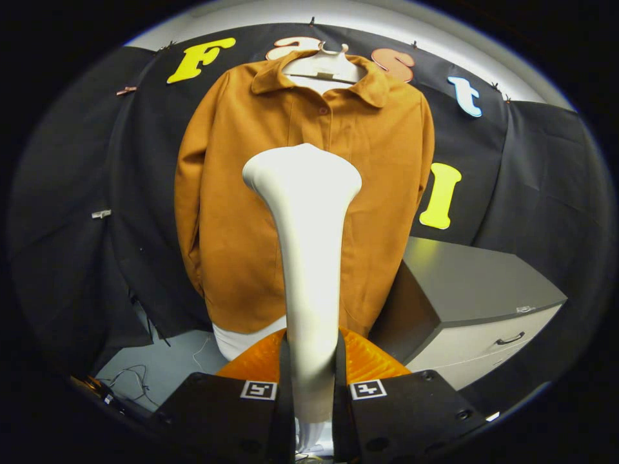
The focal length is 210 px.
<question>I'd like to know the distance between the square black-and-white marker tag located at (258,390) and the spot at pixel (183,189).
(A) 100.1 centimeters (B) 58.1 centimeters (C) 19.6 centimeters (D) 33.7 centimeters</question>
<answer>D</answer>
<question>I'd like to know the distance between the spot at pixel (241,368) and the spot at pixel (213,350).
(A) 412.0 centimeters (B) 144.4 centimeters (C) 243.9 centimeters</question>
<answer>B</answer>
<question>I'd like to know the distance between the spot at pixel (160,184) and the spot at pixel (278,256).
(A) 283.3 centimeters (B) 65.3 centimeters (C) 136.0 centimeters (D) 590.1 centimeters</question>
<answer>B</answer>
